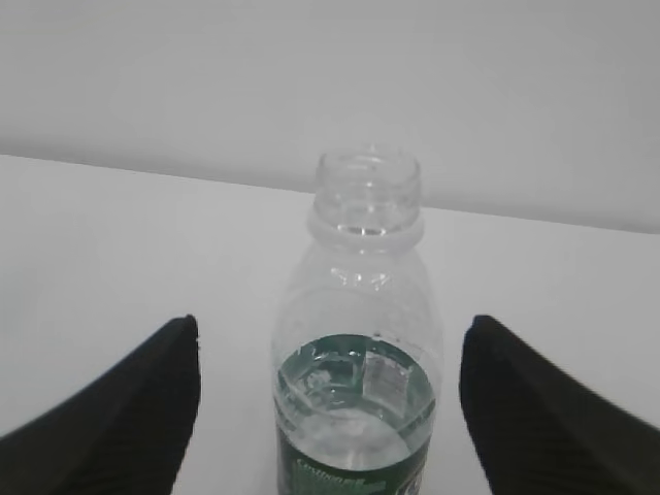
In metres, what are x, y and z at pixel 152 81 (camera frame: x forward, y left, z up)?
(0.450, 0.159, 0.130)

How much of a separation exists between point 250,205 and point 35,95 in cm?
23.7

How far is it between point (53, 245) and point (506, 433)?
38.5 centimetres

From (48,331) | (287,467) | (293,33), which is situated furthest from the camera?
(293,33)

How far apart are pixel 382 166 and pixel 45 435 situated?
40.1 centimetres

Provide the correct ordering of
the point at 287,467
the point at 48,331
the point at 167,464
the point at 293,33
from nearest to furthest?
1. the point at 167,464
2. the point at 287,467
3. the point at 48,331
4. the point at 293,33

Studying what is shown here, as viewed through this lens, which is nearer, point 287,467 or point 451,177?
point 287,467

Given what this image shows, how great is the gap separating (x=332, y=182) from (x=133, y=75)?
19.9 cm

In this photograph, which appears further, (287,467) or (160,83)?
(160,83)

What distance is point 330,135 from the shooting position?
1.467 ft

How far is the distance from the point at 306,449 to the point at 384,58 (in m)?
0.32

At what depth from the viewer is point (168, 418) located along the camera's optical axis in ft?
0.31

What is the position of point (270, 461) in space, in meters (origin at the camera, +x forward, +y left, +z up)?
(0.251, 0.030, -0.115)

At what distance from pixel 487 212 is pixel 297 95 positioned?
0.20 meters

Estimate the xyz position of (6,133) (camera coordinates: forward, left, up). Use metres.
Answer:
(0.514, 0.328, 0.096)

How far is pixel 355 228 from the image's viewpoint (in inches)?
16.34

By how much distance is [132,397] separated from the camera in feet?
0.27

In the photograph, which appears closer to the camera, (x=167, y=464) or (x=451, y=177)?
(x=167, y=464)

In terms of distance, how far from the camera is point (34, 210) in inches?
16.83

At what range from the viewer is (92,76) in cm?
45.9

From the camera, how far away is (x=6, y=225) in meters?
0.41

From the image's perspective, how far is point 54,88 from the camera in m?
0.47

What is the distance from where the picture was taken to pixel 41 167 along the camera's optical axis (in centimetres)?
48.6
